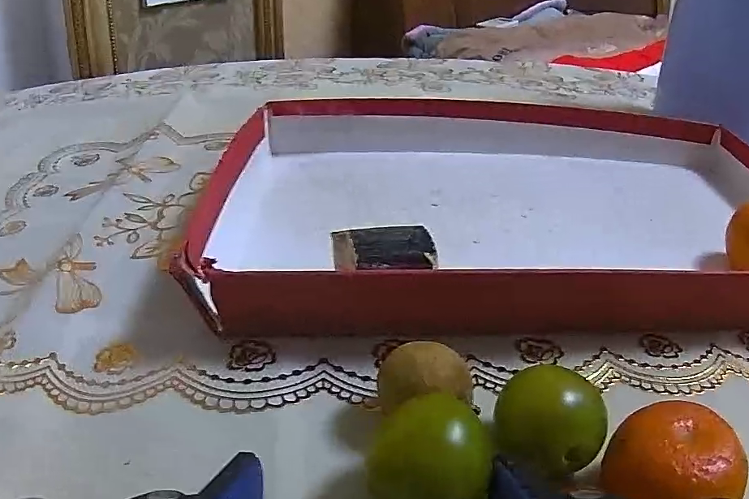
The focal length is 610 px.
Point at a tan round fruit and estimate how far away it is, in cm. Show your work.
Pixel: (419, 367)
Endpoints: (377, 380), (468, 369)
Apparent span = sqrt((468 - 377)^2 + (380 - 369)^2) = 92 px
Physical span ≈ 2.7 cm
Distance = focal length * physical span / apparent span = 610 * 2.7 / 92 = 17.9 cm
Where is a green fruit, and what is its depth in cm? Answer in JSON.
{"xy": [550, 419], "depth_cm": 16.0}
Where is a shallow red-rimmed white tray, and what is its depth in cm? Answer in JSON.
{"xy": [564, 217], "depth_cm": 30.9}
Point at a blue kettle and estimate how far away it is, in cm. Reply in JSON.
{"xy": [744, 63], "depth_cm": 37.7}
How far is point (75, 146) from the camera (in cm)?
40.9
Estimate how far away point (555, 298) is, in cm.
21.4
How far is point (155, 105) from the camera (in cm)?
48.6
